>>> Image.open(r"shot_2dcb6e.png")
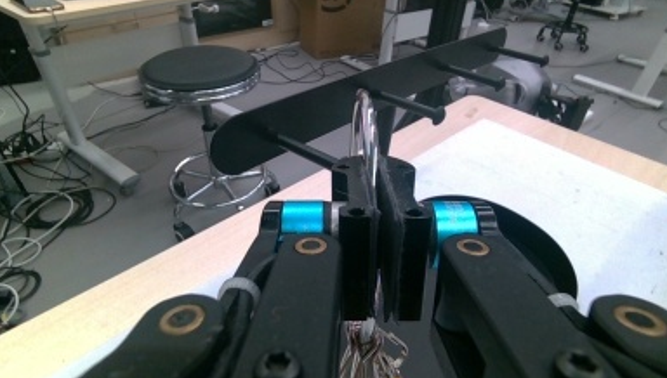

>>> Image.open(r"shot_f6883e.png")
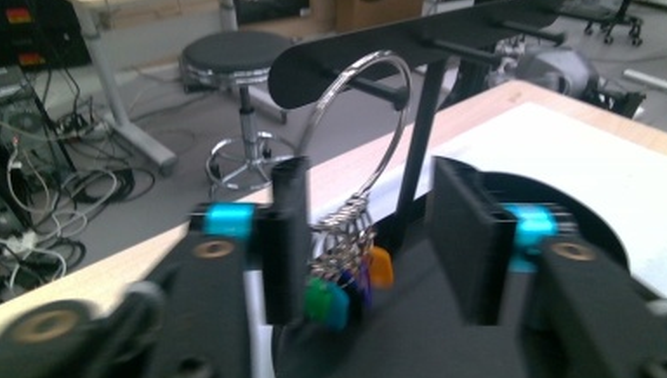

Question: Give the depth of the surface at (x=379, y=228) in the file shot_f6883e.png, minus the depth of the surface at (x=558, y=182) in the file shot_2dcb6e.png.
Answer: -0.140 metres.

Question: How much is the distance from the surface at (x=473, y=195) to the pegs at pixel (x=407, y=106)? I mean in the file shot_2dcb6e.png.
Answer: Approximately 0.278 metres.

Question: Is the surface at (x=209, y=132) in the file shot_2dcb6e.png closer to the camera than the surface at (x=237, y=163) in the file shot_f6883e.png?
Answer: Yes.

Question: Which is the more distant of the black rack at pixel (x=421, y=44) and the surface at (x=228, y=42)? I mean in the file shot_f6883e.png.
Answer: The surface at (x=228, y=42).

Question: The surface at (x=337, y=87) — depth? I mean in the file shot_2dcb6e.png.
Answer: Approximately 0.170 metres.

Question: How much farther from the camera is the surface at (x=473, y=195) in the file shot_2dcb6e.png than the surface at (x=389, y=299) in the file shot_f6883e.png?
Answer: 0.139 metres.

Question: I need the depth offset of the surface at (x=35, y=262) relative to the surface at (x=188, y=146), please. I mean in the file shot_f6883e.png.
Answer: Approximately -0.514 metres.

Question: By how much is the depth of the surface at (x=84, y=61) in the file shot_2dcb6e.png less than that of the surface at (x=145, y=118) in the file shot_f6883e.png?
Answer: 0.339 metres.

